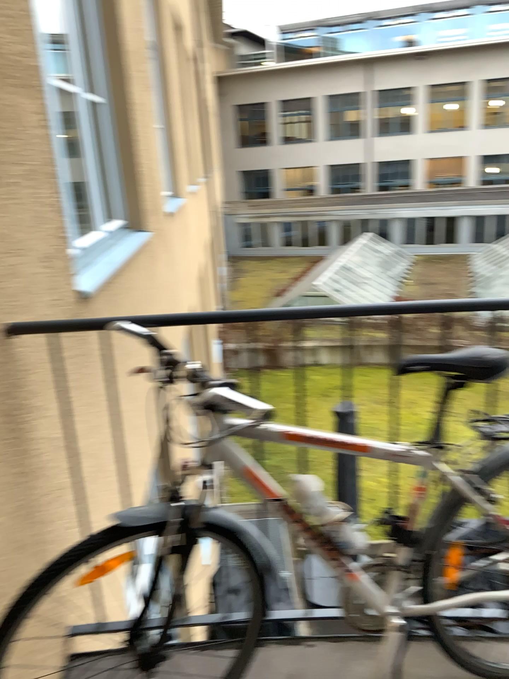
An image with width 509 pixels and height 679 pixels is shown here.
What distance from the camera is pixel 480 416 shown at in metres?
1.38

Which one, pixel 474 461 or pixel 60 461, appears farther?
pixel 60 461

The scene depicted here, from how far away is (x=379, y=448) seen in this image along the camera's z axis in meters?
1.36

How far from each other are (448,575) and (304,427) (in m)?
0.65

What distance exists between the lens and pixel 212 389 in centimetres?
105

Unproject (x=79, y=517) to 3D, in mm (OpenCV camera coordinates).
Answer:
(-567, 604, 1843)

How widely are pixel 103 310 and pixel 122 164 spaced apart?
50.0 inches

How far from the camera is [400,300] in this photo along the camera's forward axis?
6.39 ft

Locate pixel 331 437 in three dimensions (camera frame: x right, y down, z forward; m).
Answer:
(0.18, 0.24, 1.29)

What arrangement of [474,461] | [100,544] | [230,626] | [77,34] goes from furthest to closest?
[77,34]
[230,626]
[474,461]
[100,544]

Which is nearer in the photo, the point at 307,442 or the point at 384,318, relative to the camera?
the point at 307,442

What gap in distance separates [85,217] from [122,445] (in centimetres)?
176

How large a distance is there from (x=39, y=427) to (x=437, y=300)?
3.92 feet

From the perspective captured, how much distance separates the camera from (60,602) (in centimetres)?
175

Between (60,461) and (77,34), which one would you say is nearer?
(60,461)

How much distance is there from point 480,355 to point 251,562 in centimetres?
78

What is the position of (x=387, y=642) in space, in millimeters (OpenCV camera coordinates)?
(384, 889, 1622)

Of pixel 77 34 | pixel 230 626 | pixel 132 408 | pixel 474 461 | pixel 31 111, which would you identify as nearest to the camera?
pixel 474 461

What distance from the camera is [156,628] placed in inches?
57.5

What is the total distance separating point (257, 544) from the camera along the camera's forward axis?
4.66ft

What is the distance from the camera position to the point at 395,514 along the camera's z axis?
4.58 feet

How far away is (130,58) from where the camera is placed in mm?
3564

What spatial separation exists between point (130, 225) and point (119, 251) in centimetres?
81
